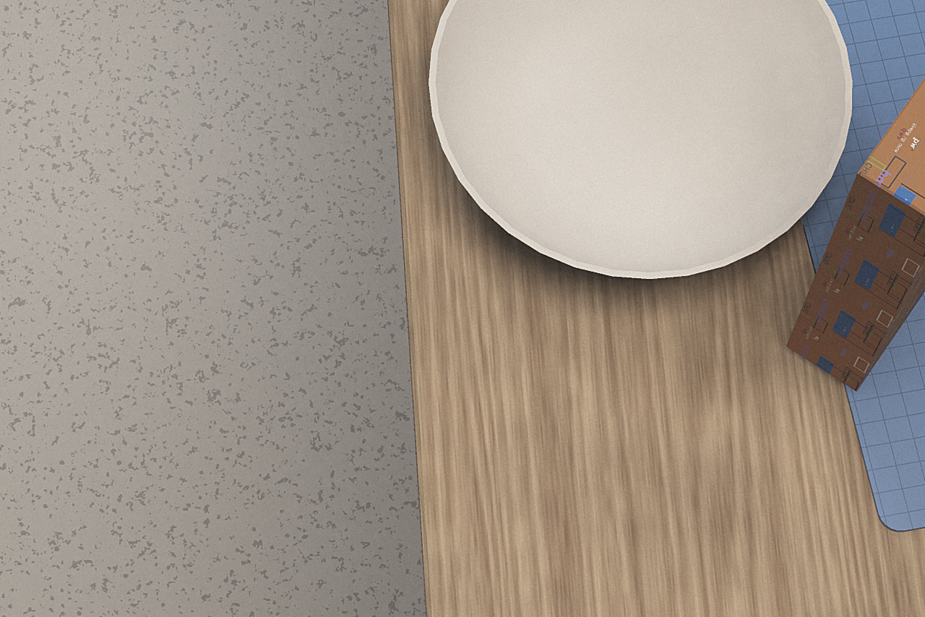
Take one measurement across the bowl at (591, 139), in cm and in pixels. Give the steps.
Physical size ≈ 17.8 cm
Edge pixels: (439, 139), (845, 139)
Size in pixels = 845 − 439 = 406 px
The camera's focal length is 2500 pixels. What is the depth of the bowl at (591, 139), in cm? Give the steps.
Depth = focal length × physical size / size in pixels = 2500 × 17.8 / 406 = 109.6 cm
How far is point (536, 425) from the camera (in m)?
1.09
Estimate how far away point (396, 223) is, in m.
1.83
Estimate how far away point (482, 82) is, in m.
1.13
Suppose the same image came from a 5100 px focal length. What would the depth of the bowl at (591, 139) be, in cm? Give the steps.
Depth = focal length × physical size / size in pixels = 5100 × 17.8 / 406 = 223.6 cm
